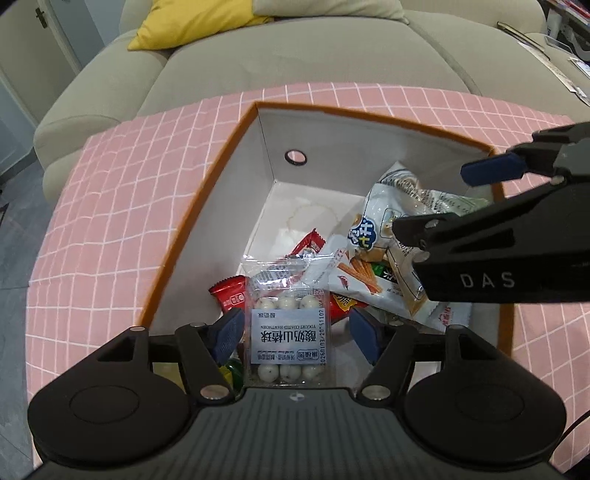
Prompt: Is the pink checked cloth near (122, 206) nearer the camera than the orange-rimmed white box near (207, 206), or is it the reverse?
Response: orange-rimmed white box

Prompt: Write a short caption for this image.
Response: Gripper over a box of snacks

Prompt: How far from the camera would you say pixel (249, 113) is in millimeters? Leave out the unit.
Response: 204

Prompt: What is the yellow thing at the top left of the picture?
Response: It's a yellow cushion on the sofa.

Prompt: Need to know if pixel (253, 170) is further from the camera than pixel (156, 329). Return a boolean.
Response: true

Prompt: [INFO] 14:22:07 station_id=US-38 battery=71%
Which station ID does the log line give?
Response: US-38

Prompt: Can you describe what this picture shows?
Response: My black gripper is holding a clear packet of round, pale items over an open white box of packaged snacks, which sits on a pink checked cloth in front of a sofa.

